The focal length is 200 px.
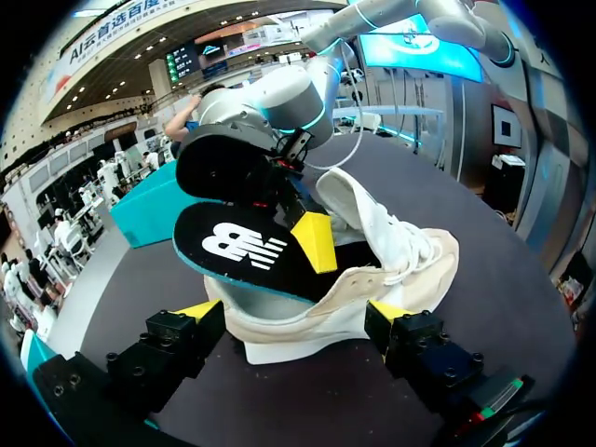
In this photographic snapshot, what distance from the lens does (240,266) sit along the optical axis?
103 millimetres

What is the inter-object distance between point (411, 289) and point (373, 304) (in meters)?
0.086

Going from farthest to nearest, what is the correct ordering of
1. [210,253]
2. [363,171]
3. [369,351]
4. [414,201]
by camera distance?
[363,171] → [414,201] → [369,351] → [210,253]

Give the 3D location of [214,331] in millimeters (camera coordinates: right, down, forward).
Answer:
(-42, 54, 86)

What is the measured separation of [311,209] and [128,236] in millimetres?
559

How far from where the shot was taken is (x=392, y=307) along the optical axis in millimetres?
86

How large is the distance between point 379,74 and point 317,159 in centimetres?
455.6

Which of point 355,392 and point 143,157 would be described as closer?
point 355,392

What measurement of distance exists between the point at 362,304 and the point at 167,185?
412 mm

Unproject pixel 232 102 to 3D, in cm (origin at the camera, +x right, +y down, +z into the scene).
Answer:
(-8.8, -17.4, 22.3)

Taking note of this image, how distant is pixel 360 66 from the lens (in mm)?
3523

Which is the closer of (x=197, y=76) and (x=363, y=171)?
(x=363, y=171)

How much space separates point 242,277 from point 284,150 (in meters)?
0.113

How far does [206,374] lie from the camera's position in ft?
0.551

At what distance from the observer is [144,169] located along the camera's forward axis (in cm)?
413.3

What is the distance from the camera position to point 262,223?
14.2 cm

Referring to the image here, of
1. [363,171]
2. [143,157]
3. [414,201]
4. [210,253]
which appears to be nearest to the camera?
[210,253]

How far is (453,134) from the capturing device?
4.064 feet

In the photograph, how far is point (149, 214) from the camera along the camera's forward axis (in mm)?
382

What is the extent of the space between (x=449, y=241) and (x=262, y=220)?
8.00 inches

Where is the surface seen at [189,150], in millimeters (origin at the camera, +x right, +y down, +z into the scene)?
(-86, -63, 133)

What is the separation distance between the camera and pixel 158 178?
0.608m

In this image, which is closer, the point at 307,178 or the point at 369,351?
the point at 369,351
